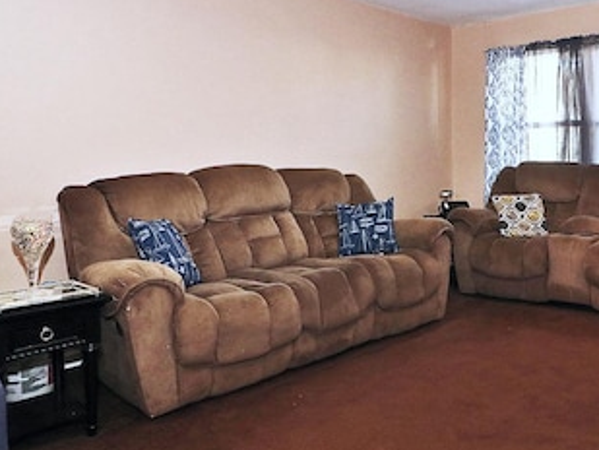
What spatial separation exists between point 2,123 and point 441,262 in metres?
2.59

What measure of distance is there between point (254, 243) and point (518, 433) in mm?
1981

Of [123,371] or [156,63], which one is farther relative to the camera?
[156,63]

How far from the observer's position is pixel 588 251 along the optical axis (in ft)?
14.4

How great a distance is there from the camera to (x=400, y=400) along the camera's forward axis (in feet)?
10.1

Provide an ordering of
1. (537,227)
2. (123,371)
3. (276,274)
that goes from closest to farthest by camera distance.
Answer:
(123,371) → (276,274) → (537,227)

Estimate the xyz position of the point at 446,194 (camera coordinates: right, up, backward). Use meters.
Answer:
(1.37, 0.28, -5.94)

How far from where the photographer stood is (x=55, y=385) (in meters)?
3.09

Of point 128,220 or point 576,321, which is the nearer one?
point 128,220

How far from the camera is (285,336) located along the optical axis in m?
3.32

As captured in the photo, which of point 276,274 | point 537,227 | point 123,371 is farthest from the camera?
point 537,227

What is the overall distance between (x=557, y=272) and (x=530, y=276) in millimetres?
206

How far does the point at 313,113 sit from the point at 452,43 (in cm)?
206

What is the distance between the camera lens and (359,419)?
289cm

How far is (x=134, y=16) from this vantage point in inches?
153

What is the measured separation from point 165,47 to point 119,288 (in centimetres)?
171

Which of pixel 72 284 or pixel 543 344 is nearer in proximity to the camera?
pixel 72 284

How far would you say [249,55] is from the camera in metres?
4.48

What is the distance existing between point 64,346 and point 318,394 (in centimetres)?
114

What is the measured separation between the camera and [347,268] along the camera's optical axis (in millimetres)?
3760

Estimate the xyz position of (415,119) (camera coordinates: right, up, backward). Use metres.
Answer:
(1.06, 0.95, -5.82)

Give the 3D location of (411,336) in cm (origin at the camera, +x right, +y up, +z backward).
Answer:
(71, -70, -409)

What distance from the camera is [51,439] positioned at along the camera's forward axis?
2.91 meters
